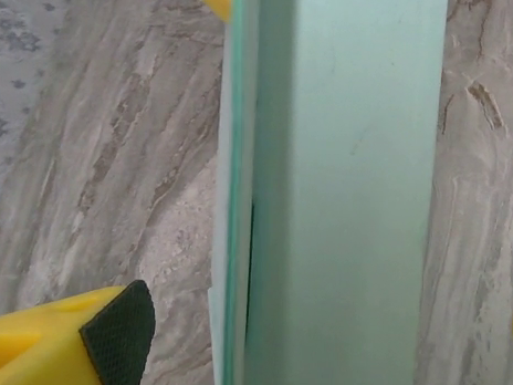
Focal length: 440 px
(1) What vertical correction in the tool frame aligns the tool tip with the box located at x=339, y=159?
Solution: In the gripper's frame, the box located at x=339, y=159 sits relative to its pointing line, up or down, at 0.037 m up.
